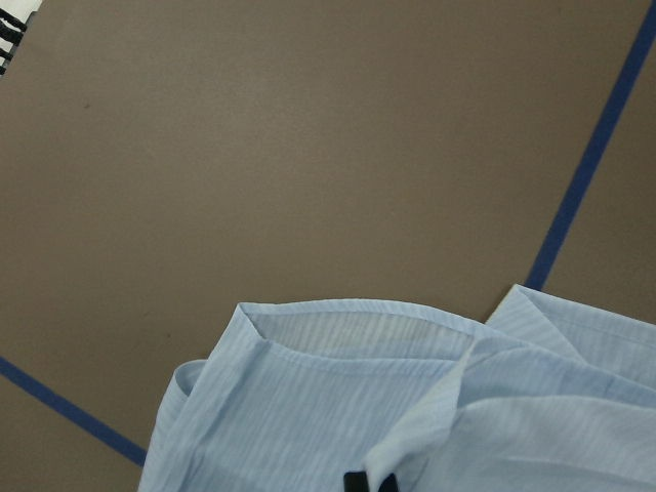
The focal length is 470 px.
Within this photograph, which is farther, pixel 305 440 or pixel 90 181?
pixel 90 181

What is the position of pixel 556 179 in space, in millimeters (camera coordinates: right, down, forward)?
(131, -37, 275)

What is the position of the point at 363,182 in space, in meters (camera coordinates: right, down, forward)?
(0.021, -0.038, 0.295)

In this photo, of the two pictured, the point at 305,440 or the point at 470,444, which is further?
the point at 305,440

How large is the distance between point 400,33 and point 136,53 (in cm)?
18.6

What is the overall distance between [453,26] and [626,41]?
10.1 centimetres

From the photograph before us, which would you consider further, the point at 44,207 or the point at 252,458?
the point at 44,207

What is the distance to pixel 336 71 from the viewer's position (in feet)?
1.01

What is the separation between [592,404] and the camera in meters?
0.26

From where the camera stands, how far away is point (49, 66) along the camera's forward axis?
350 mm

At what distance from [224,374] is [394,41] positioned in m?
0.24

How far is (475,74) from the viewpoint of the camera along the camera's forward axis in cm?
29.1

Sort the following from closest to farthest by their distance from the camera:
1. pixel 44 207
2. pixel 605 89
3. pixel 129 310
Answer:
1. pixel 605 89
2. pixel 129 310
3. pixel 44 207

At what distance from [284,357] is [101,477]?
5.54 inches

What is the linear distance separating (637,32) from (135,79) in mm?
325

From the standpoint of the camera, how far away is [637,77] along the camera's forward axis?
27.5 centimetres

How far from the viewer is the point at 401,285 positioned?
281mm

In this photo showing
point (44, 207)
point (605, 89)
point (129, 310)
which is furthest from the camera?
point (44, 207)

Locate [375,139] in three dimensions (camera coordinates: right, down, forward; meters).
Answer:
(0.029, -0.065, 0.297)

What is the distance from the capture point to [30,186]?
0.34 meters

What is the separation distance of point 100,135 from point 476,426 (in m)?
0.31

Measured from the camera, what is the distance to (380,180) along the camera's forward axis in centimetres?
29.3

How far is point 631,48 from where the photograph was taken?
0.28 meters
